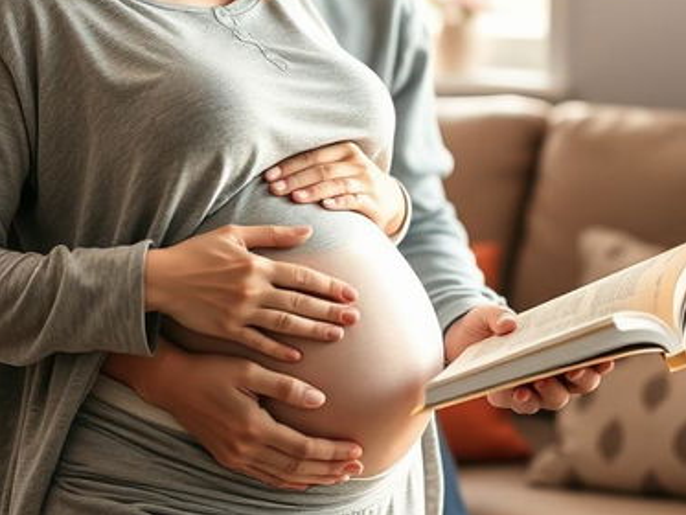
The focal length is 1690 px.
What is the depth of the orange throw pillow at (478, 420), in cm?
285.4
